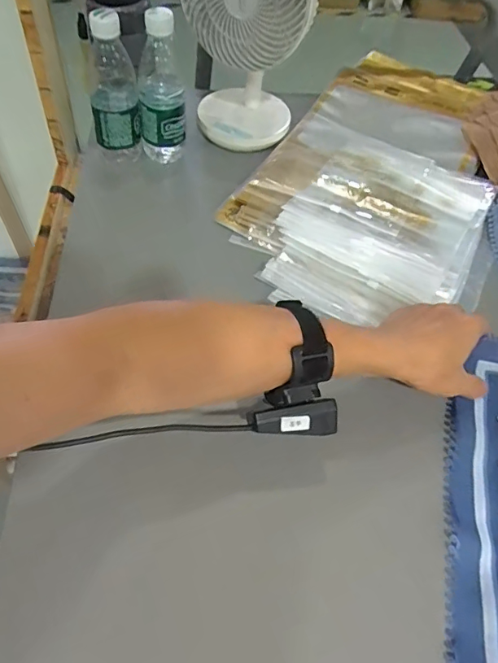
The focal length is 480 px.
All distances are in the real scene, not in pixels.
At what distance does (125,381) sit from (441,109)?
696 millimetres

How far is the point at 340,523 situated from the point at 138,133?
51.7cm

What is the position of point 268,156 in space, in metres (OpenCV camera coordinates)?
(0.026, -0.240, 0.661)

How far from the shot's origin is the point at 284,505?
41.0cm

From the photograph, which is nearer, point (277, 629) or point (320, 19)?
point (277, 629)

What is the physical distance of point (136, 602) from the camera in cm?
37.5

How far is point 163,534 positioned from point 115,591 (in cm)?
5.5

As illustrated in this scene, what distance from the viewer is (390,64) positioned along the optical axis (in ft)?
2.551

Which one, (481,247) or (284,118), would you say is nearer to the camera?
(481,247)

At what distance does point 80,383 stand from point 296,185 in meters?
0.442

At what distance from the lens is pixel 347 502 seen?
414 mm

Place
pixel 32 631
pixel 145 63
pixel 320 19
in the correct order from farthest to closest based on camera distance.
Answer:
1. pixel 320 19
2. pixel 145 63
3. pixel 32 631

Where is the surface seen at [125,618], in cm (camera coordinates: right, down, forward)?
(-9.7, 22.5, 37.0)

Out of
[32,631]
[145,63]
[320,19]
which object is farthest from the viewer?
[320,19]

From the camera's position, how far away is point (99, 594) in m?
0.368

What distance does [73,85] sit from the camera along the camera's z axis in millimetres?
609

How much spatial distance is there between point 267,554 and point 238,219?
0.381m

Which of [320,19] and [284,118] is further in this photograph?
[320,19]

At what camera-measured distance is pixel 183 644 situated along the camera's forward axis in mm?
374

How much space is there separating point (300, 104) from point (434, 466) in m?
0.557

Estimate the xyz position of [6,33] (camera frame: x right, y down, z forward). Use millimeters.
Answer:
(-311, -380, 596)

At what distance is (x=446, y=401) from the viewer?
475 millimetres

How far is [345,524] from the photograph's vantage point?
1.334 feet
